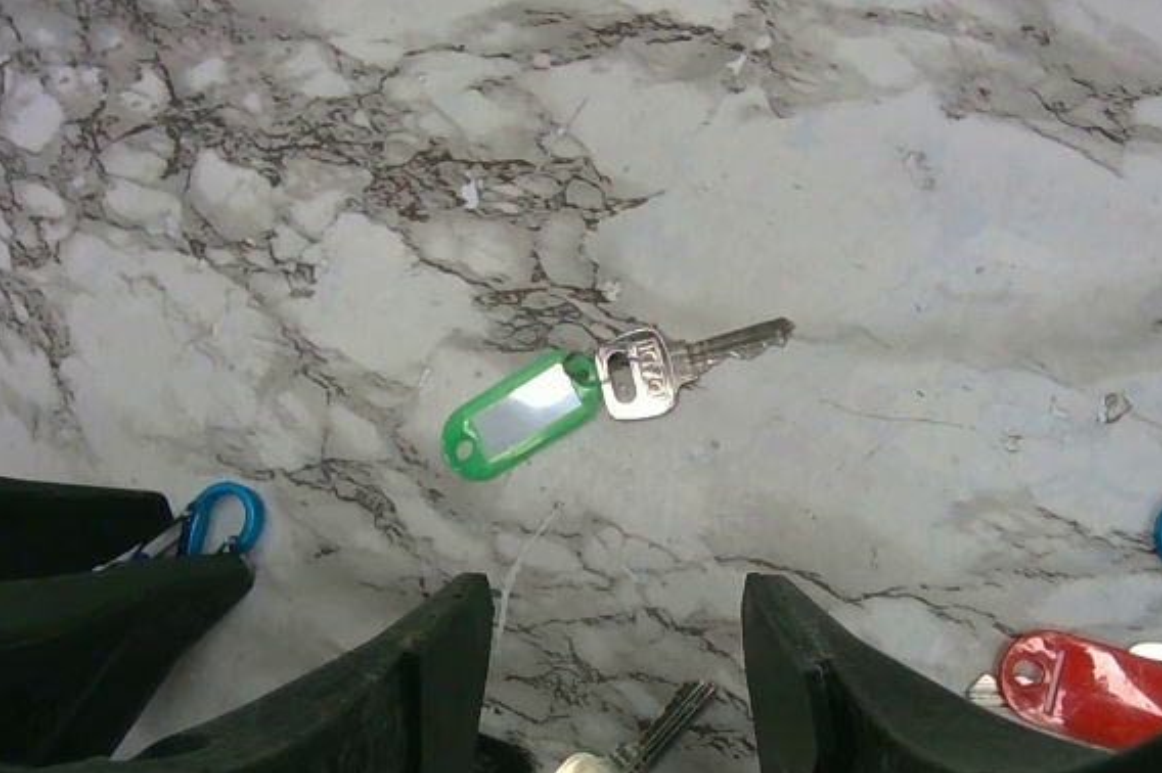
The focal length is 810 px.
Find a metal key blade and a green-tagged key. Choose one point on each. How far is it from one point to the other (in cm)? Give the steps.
Metal key blade: at (696, 696), depth ≈ 19.9 cm
Green-tagged key: at (547, 399), depth ≈ 21.9 cm
Offset in the image plane ≈ 8.5 cm
Depth offset = 21.9 - 19.9 = 2.0 cm
Total distance = √(offset in the image plane² + depth offset²) = √(8.5² + 2.0²) = 8.7 cm
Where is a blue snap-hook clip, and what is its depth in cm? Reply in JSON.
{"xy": [201, 508], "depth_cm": 23.6}
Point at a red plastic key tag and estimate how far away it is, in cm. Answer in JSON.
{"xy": [1073, 686], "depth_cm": 18.1}
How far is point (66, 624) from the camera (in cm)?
16.9
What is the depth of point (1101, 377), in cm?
19.4
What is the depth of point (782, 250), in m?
0.216
